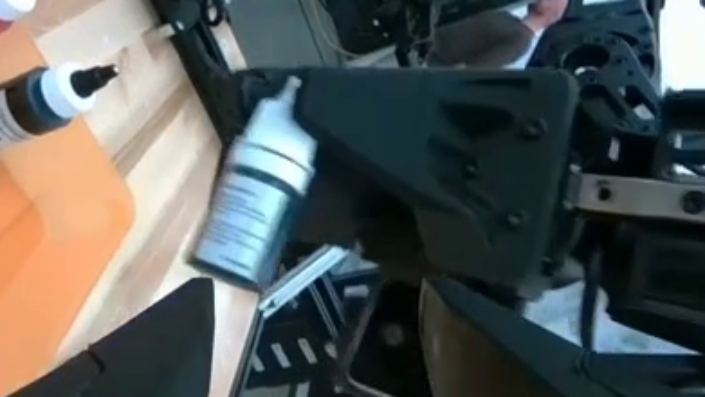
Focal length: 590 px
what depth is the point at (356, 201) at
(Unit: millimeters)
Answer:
approx. 180mm
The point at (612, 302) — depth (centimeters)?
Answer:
approx. 17.1cm
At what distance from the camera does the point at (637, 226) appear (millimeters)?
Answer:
approx. 169mm
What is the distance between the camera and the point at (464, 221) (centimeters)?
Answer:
approx. 15.9cm
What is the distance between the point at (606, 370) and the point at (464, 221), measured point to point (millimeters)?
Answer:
approx. 87mm
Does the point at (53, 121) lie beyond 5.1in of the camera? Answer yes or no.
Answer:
yes
